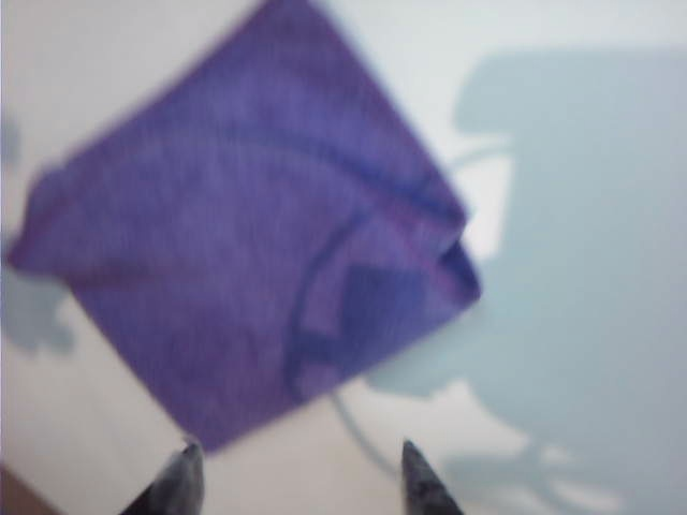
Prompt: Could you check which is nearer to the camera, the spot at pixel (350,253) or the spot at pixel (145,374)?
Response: spot at pixel (350,253)

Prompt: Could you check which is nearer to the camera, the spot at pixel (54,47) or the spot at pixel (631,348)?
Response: spot at pixel (631,348)

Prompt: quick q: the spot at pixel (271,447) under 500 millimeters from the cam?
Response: yes

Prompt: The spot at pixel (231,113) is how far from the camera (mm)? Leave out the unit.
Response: 212

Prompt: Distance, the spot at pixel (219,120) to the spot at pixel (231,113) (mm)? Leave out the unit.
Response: 6

